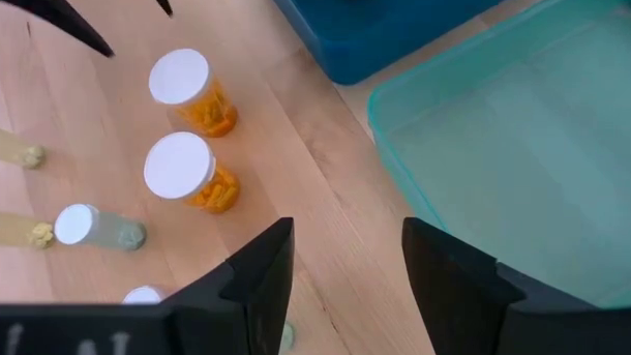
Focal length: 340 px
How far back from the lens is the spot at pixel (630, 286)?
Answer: 8.2 in.
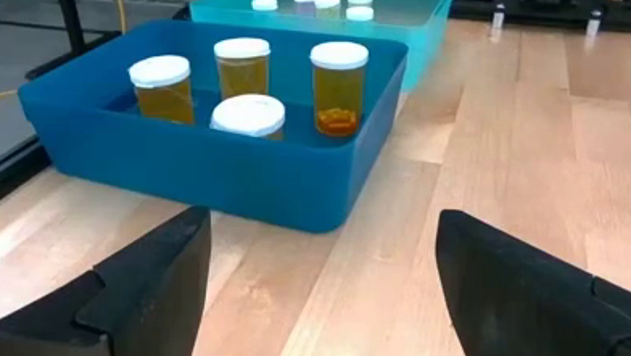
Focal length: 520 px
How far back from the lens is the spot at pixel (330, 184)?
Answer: 12.0 in.
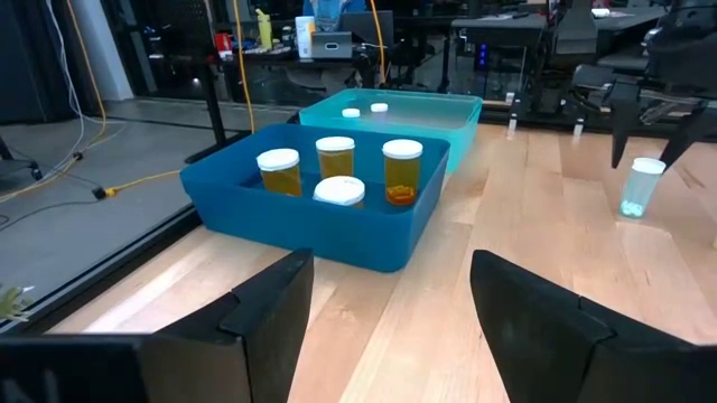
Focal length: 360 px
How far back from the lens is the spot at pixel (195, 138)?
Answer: 120.4 in.
